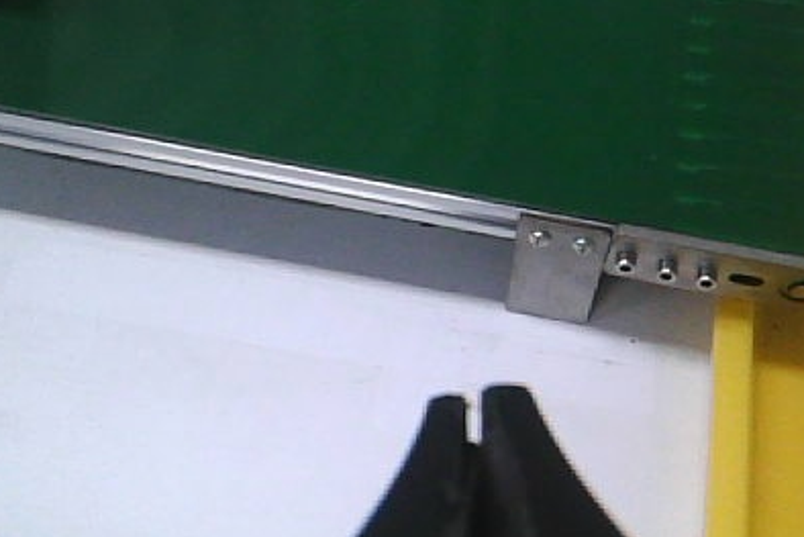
Moving straight along its axis, the tool tip reaches the level of the green conveyor belt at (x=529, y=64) after 11.1 inches.
To grasp the green conveyor belt, the jaws have to slide right.
